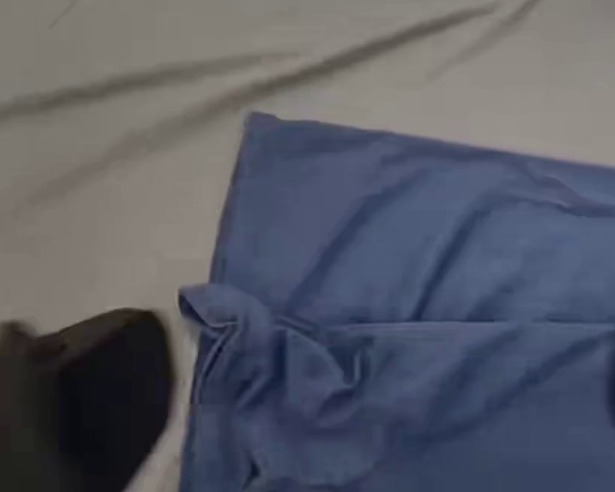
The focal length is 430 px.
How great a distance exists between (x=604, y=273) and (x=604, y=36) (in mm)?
415

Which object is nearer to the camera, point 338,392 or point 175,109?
point 338,392

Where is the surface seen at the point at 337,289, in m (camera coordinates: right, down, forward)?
(0.019, 0.029, 0.285)

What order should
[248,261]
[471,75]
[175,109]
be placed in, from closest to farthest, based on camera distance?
[248,261] → [175,109] → [471,75]

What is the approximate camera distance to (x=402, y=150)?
337 mm

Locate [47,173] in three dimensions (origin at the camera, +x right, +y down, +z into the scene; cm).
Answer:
(-20.2, -4.0, 29.6)

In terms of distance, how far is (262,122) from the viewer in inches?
13.31

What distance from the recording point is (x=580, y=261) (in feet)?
1.000

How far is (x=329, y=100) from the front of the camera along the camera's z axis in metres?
0.356

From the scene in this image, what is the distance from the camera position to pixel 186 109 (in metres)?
0.335

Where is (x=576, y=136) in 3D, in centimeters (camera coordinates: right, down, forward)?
(27.5, -10.1, 37.1)

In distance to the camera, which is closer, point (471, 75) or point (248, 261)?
point (248, 261)

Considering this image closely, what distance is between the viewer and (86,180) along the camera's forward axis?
29.9 cm

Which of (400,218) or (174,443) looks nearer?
(174,443)

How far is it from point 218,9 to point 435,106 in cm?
24.5

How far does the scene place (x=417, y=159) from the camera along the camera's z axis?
333 millimetres

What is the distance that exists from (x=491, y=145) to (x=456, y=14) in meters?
0.204

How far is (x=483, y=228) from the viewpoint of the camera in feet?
1.013

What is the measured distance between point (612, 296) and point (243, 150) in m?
0.317

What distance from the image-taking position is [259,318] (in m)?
0.264

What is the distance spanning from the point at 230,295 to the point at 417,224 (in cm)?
14.1

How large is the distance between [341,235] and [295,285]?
0.161 ft

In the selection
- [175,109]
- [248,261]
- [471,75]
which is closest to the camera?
[248,261]
